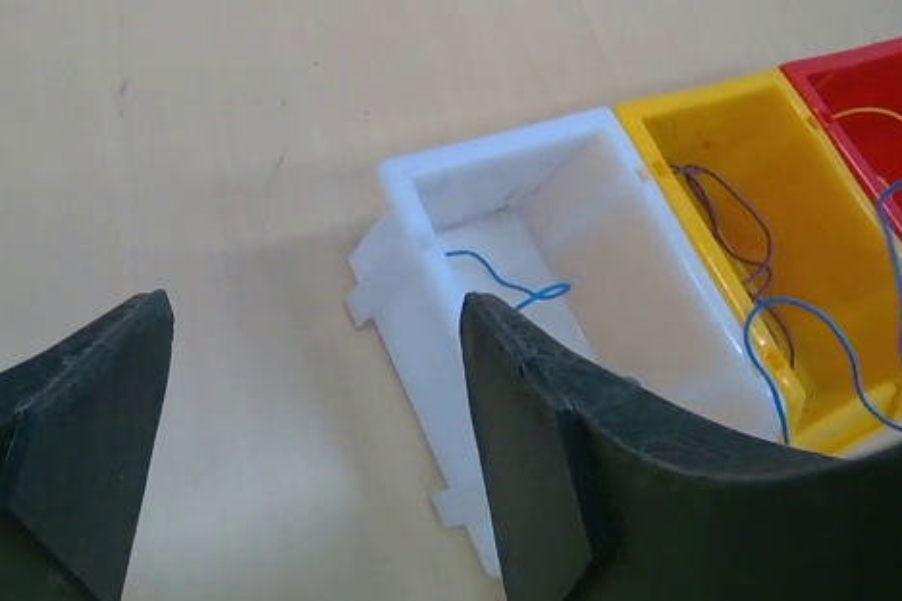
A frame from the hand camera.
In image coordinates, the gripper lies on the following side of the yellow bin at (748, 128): left.
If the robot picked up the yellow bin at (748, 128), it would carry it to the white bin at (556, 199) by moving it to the left in the frame.
